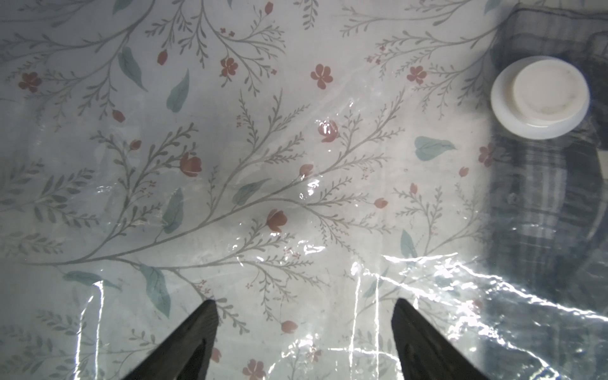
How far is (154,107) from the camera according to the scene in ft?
0.515

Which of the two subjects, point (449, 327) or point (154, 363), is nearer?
point (154, 363)

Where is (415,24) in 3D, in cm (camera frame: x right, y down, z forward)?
(8.7, -12.0, 16.6)

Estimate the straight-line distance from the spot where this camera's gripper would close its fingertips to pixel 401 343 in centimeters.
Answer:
4.2

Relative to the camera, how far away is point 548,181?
14.1 cm

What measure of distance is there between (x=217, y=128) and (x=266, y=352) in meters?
0.160

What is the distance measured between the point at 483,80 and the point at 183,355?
0.800 ft

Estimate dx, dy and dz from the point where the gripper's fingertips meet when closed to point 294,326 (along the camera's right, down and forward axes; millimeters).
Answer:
(-7, 45, 63)

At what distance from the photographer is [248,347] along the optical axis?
0.156 m

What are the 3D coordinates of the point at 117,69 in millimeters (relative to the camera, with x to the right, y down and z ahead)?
(-137, -82, 156)

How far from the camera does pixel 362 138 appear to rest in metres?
0.162

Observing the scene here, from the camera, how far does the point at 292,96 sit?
161 millimetres

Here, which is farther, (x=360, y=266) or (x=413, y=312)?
(x=360, y=266)

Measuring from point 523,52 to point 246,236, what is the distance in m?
0.241

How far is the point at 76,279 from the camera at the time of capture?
0.153 m

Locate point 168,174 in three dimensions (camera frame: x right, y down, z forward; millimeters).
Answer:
(-100, -10, 157)

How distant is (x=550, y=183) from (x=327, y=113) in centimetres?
16.8

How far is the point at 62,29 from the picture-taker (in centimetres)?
15.5

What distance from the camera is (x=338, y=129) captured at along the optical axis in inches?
6.38

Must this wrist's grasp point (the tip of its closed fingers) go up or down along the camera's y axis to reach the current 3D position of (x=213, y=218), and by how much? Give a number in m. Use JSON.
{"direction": "up", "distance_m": 0.030}

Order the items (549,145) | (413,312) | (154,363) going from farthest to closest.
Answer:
(549,145)
(413,312)
(154,363)

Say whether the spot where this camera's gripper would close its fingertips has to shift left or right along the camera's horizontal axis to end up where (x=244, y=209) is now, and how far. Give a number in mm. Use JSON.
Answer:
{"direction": "left", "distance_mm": 44}

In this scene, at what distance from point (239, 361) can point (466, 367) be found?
15.2 centimetres

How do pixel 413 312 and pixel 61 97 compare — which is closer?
pixel 413 312

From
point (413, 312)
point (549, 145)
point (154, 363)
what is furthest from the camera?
point (549, 145)

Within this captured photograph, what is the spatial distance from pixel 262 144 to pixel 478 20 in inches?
7.65

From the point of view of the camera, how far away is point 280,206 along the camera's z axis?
0.159 metres
